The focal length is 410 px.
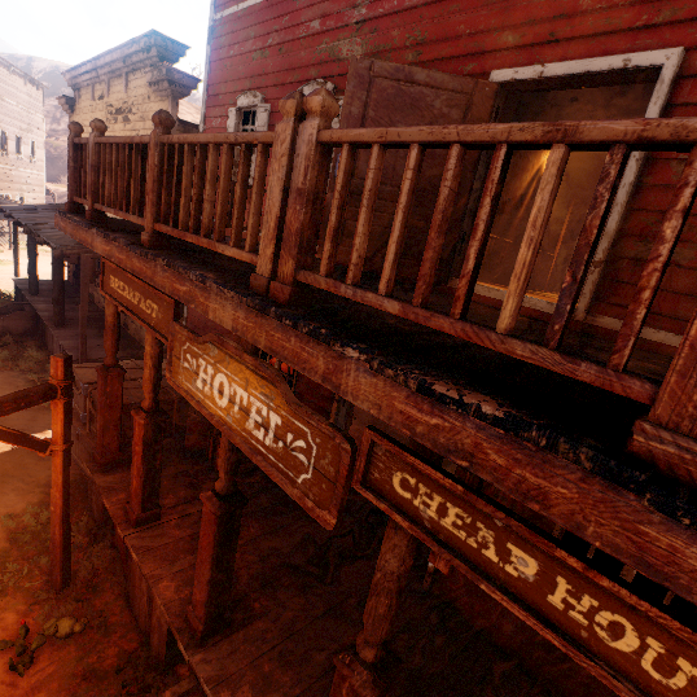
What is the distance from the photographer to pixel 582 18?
13.3ft

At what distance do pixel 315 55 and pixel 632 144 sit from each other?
695 cm

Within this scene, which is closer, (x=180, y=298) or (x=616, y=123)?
(x=616, y=123)

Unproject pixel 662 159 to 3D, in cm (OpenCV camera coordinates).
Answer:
(275, -164, 366)

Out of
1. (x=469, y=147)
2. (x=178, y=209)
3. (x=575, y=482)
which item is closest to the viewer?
(x=575, y=482)

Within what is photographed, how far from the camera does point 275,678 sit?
408cm

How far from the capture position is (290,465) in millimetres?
2232

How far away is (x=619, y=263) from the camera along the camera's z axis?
3.91 metres

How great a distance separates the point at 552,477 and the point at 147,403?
514 cm

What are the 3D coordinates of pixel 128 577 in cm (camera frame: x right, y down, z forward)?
(-294, 307, 549)

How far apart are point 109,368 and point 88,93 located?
1373 cm

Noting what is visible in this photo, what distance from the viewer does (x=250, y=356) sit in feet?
7.99

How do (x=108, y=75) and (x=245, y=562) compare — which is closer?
(x=245, y=562)

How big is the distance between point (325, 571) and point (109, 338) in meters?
4.62

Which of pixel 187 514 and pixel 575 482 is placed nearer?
pixel 575 482

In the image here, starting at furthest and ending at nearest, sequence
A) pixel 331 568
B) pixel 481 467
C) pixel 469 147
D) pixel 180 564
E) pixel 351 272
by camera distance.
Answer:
pixel 331 568
pixel 180 564
pixel 351 272
pixel 469 147
pixel 481 467

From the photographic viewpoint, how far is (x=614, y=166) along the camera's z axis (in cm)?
126

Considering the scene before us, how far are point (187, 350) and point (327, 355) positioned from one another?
155cm

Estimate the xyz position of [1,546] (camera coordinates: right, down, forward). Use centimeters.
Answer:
(-512, 293, 608)

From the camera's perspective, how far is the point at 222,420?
9.01 feet

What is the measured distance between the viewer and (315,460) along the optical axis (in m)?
2.08

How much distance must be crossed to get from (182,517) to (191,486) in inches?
29.8

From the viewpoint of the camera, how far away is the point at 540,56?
4.33 metres
